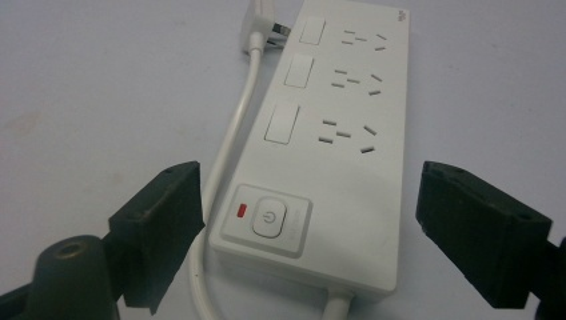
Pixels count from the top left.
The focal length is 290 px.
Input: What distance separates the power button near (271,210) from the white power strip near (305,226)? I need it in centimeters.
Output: 1.7 centimeters
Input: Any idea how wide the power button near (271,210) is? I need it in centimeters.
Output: 1.3 centimeters
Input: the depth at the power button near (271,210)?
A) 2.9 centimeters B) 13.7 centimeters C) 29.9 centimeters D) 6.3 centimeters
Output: B) 13.7 centimeters
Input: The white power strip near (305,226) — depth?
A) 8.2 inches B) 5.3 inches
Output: B) 5.3 inches
